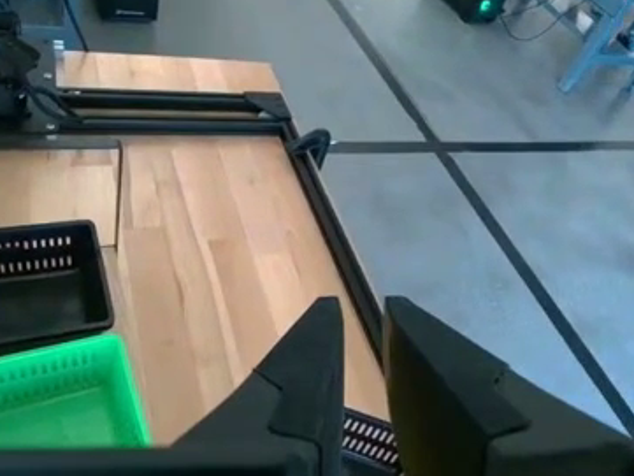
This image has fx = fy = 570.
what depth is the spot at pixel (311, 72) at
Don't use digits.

Two hundred seventy-three centimetres.

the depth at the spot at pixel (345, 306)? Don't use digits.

Sixty-seven centimetres.

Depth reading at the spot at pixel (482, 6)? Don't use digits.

Three hundred sixty-two centimetres.

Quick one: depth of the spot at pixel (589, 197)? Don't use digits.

Two hundred sixty-eight centimetres.

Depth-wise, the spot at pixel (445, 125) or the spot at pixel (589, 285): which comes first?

The spot at pixel (589, 285).

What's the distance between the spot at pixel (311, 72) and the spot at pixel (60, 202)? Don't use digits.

Two hundred twenty-two centimetres.

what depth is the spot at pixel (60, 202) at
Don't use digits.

Sixty-six centimetres.

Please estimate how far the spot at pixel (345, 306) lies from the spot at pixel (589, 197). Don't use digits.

Two hundred thirty-eight centimetres.

